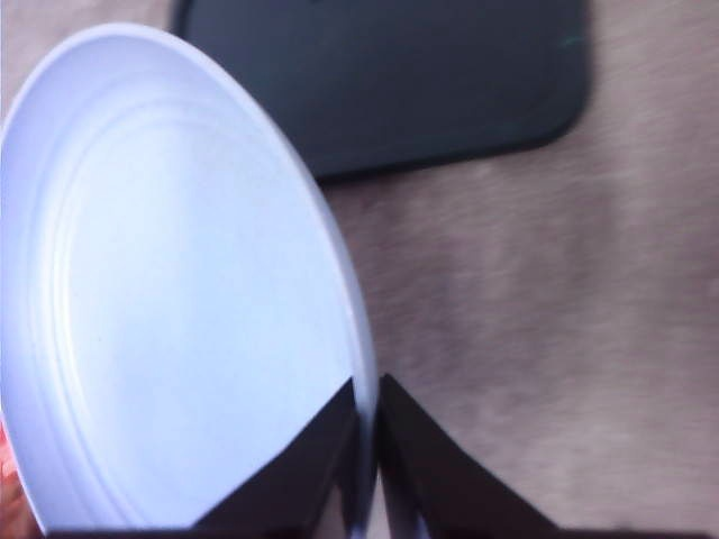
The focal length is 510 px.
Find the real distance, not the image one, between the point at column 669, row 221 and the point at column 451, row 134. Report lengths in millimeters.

about 92 mm

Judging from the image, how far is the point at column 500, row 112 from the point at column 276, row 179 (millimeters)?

about 121 mm

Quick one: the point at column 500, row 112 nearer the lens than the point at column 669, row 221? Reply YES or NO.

NO

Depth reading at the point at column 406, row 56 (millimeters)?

about 244 mm

